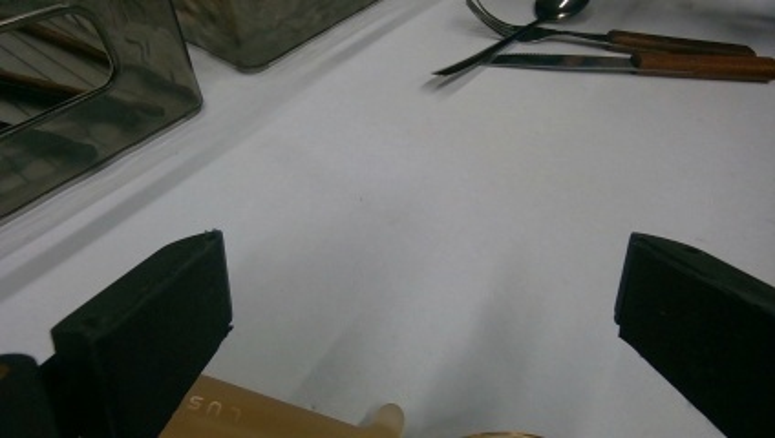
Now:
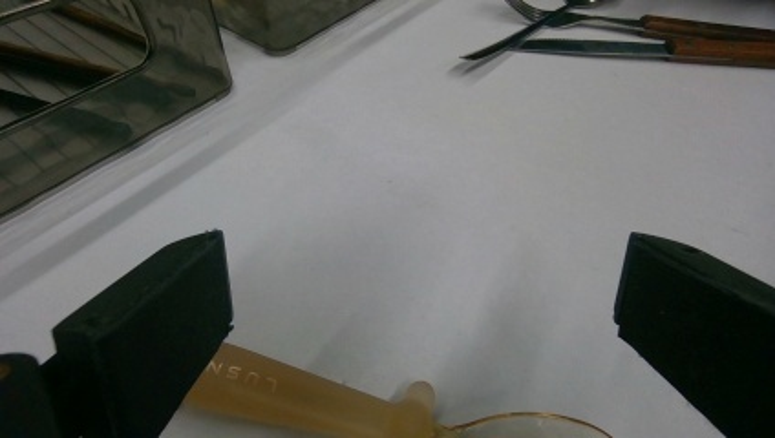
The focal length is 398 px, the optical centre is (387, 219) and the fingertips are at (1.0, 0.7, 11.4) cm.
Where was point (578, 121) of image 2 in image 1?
[549, 134]
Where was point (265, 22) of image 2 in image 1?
[237, 40]
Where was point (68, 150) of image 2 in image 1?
[29, 173]
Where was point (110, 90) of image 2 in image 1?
[75, 110]
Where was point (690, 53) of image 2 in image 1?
[655, 67]
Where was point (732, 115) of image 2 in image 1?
[696, 126]
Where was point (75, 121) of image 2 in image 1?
[37, 143]
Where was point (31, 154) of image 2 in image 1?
out of view
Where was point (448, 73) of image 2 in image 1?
[421, 89]
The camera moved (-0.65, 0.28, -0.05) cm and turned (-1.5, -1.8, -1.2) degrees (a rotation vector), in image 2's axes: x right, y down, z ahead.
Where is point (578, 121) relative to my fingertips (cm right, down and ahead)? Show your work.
In image 1: (549, 134)
Lens distortion: small, but the shift is too small to rely on once the turn is undone
Depth by eye ≈ 20.8 cm
Right of the camera = (x - centre x) * depth / focal length = (578 - 387) * 20.8 / 398 = 10.0 cm
Down from the camera = (y - centre y) * depth / focal length = (121 - 219) * 20.8 / 398 = -5.1 cm
Offset = (right, down, depth) - fingertips = (10.0, -5.1, 20.8) - (1.0, 0.7, 11.4) = (9.0, -5.8, 9.4) cm
Between the fingers? no
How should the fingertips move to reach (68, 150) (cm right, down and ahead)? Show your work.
In image 1: (29, 173)
Lens distortion: small
With the camera's turn undone = (29, 173) rotated by (1.5, 1.8, 1.2) degrees = (51, 157)
Disparity in x = 51 - 68 = -17 px
Pixels from centre = 51 - 387 = -336 px
Depth = (focal length * move right - pixels from centre * move ahead) / disparity = (398 * (-0.65) - (-336) * (-0.05)) / (-17) = (-258.7 - 16.8) / (-17) = -275.5 / (-17) = 16.2 cm
Right of the camera = (x - centre x) * depth / focal length = (68 - 387) * 16.2 / 398 = -13.0 cm
Down from the camera = (y - centre y) * depth / focal length = (150 - 219) * 16.2 / 398 = -2.8 cm
Offset = (right, down, depth) - fingertips = (-13.0, -2.8, 16.2) - (1.0, 0.7, 11.4) = (-14.0, -3.5, 4.8) cm
Between the fingers? no
